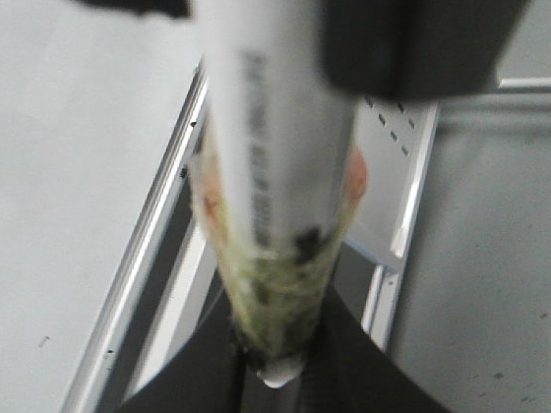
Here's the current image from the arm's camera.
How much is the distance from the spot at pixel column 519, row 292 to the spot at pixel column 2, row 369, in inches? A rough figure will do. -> 33 in
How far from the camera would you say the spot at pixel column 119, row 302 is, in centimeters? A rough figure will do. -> 28 cm
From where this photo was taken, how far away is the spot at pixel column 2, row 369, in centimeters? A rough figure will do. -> 23 cm
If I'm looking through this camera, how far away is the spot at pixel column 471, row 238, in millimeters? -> 949 mm
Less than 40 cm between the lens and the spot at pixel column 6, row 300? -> yes
